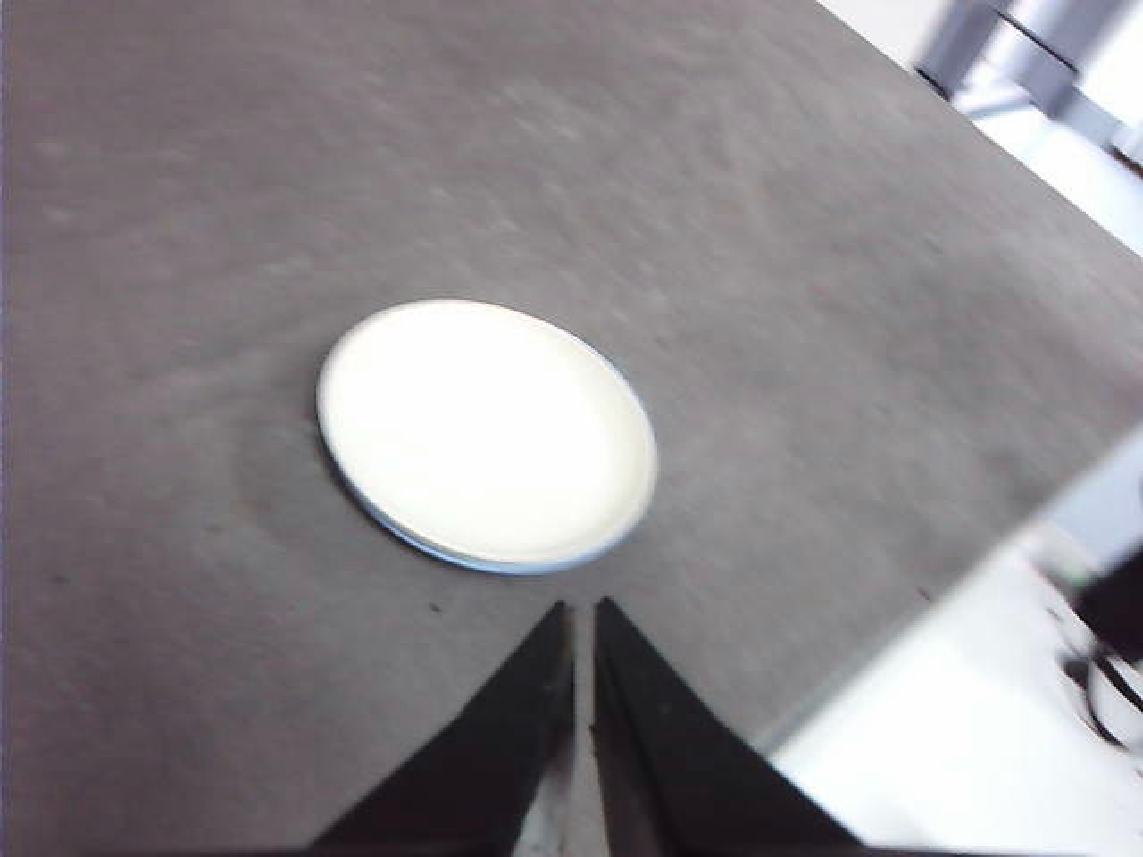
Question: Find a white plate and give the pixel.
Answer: 486,431

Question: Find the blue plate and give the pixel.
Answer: 509,565

